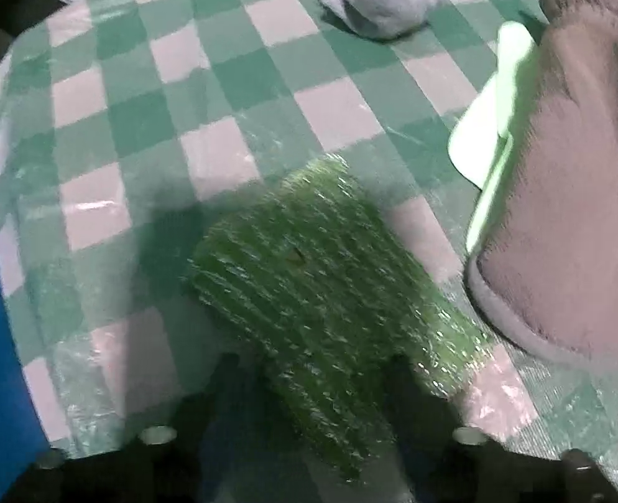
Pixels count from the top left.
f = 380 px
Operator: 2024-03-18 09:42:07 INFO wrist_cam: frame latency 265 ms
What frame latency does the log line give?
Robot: 265 ms
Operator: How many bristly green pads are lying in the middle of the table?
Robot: There is one bristly green pad.
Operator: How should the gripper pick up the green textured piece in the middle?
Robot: Pinch it gently by an edge or a raised fold and lift it slowly, so the tablecloth isn't dragged along with it.
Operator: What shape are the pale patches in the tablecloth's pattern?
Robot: Roughly square
Operator: Estimate how far from the lens pixel [365, 11] is. Report lengths in centimetres. No need to be exact.
Robot: 15
